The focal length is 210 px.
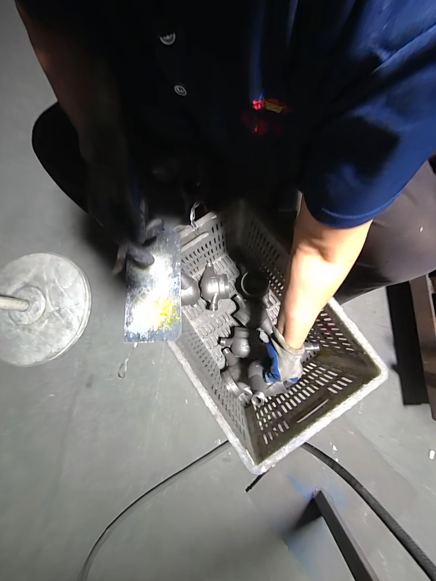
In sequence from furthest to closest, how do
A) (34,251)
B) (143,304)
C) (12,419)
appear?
(34,251) → (12,419) → (143,304)

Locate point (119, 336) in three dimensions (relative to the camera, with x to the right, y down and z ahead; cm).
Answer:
(-33.3, 15.6, 70.9)

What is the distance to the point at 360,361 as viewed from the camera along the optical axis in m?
0.451

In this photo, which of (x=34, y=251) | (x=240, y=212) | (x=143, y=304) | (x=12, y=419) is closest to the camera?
(x=143, y=304)

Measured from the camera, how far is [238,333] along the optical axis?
1.984 ft

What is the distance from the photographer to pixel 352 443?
588 mm

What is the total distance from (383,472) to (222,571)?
50.8 cm

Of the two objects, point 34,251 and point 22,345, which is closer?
point 22,345

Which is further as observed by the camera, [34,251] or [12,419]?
[34,251]

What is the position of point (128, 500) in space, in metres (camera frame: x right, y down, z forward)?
(-0.255, 0.599, 0.595)

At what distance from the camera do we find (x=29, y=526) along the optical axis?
1.897 ft

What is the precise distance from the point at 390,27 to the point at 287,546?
0.913 metres

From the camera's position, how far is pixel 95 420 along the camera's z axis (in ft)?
2.099

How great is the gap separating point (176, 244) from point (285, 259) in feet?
0.794

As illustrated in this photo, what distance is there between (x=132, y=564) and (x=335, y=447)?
24.56 inches

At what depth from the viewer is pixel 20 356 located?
678 millimetres

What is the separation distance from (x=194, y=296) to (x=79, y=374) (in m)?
0.460

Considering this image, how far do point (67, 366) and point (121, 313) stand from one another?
235 mm

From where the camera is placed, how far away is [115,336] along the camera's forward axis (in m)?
0.705

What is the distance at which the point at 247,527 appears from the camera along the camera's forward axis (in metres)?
0.570

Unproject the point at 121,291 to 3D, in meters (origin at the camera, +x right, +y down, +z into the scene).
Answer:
(-0.344, 0.003, 0.744)

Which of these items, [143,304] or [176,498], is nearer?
[143,304]

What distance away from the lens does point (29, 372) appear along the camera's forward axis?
691 millimetres
